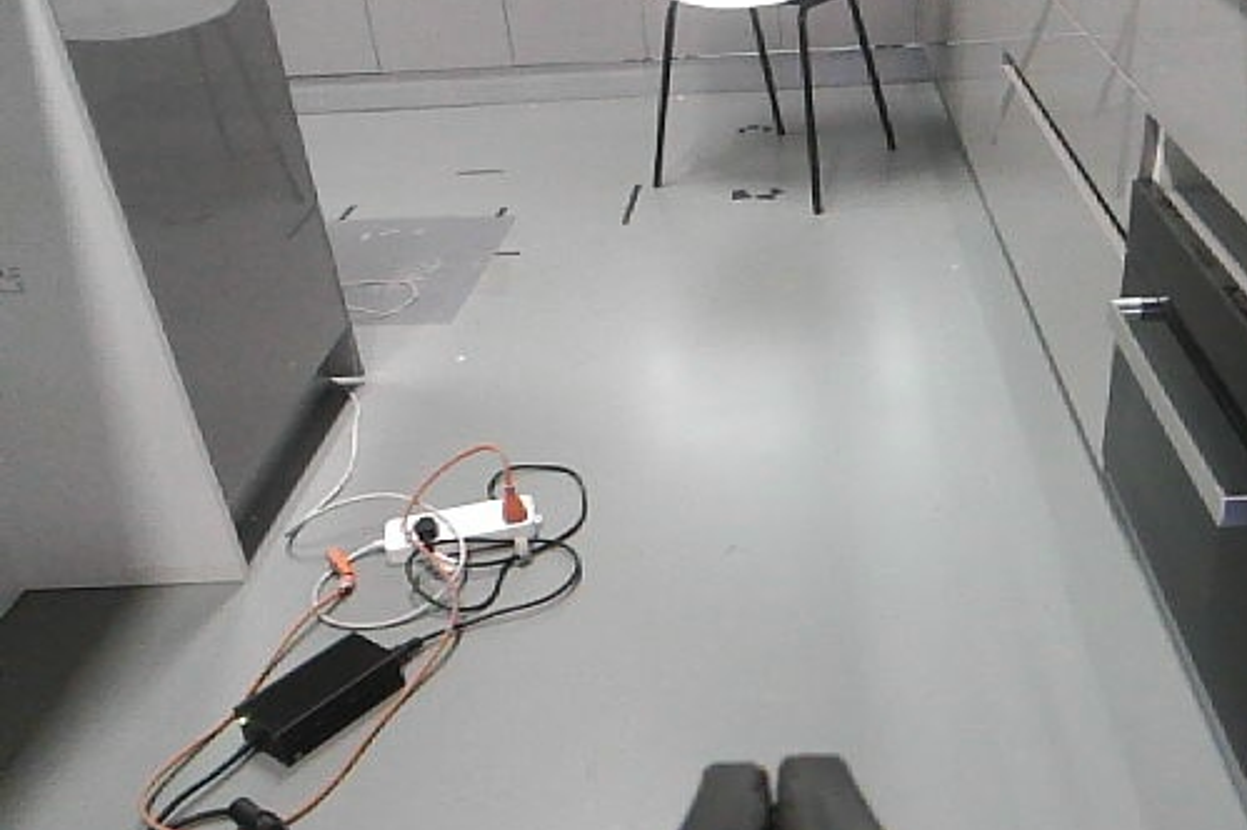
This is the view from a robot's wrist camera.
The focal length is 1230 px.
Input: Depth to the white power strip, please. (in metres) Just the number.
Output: 1.79
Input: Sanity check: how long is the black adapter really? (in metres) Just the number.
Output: 0.23
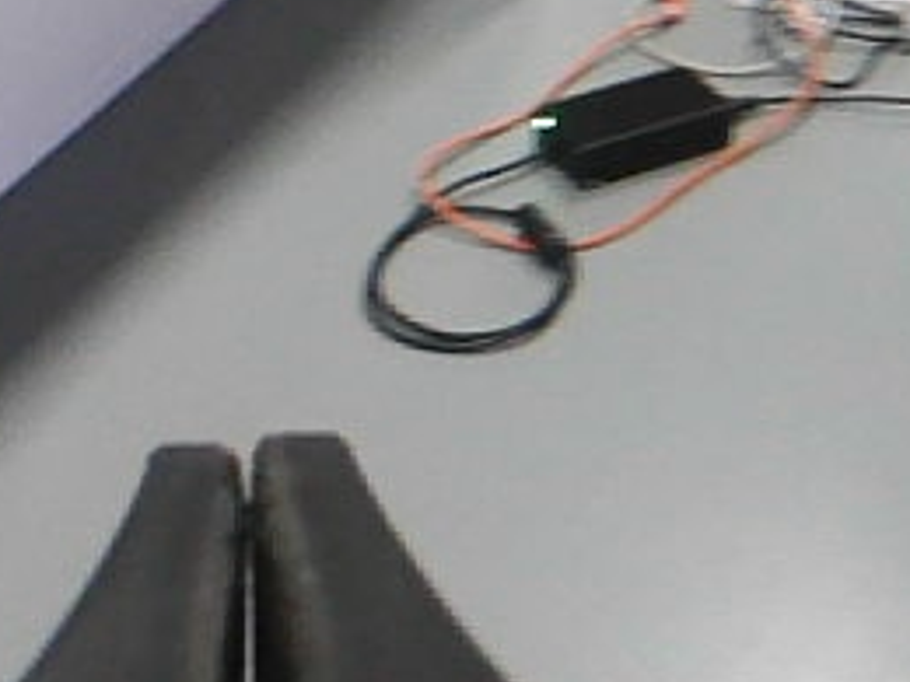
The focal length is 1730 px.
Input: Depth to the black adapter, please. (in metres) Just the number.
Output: 1.64
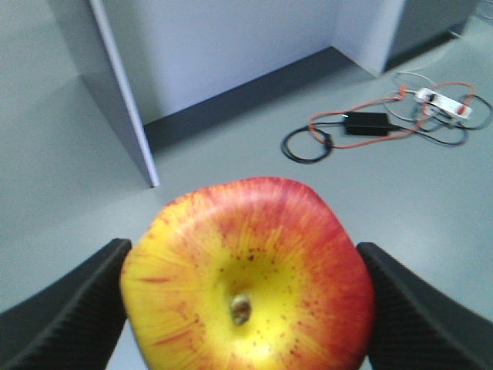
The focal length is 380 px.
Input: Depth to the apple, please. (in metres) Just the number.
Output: 0.10
